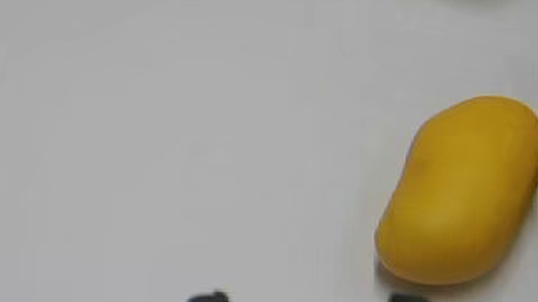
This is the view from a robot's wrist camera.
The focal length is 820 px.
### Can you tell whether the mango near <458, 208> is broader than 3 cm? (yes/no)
Yes.

